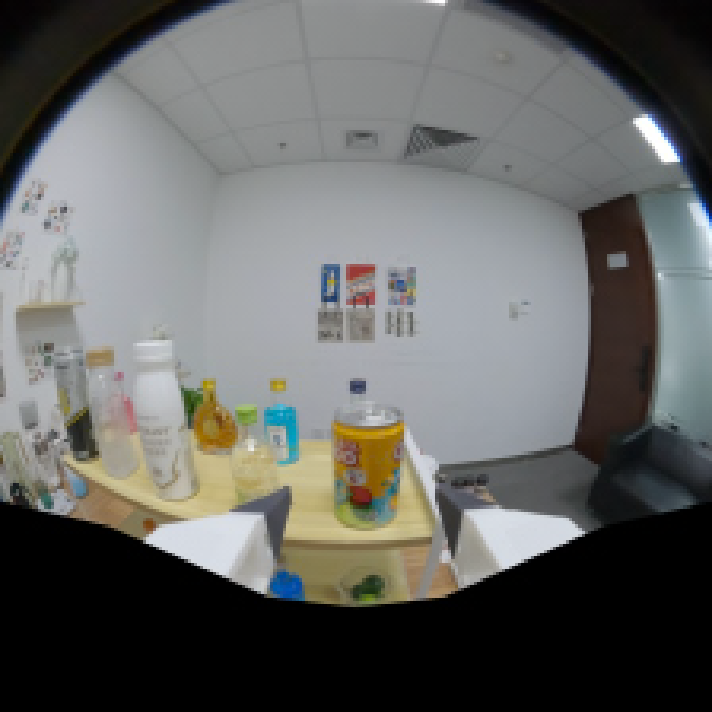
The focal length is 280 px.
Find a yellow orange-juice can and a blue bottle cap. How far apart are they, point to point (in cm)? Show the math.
Yellow orange-juice can: at (367, 465), depth ≈ 18.3 cm
Blue bottle cap: at (357, 386), depth ≈ 30.0 cm
Offset across the image ≈ 4.5 cm
Depth offset = 30.0 - 18.3 = 11.7 cm
Total distance = √(offset across the image² + depth offset²) = √(4.5² + 11.7²) = 12.5 cm
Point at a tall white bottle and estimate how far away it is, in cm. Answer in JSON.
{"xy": [160, 421], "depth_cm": 18.6}
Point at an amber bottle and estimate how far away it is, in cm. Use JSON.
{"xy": [211, 417], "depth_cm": 30.1}
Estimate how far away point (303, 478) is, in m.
0.272
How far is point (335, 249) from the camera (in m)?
1.911
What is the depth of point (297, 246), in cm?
189.9
